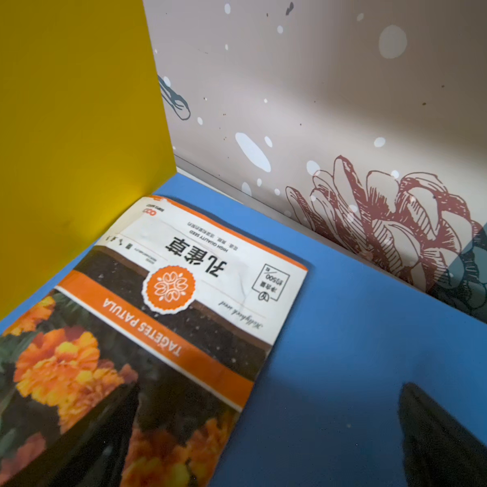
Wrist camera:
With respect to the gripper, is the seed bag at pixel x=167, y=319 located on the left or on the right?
Left
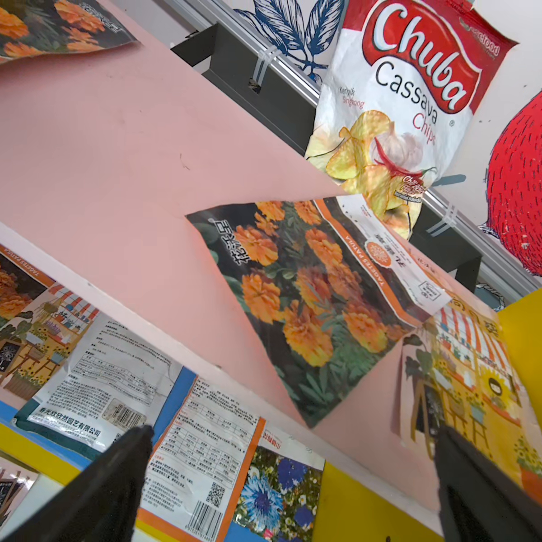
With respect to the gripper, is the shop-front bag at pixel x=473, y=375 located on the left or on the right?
Right
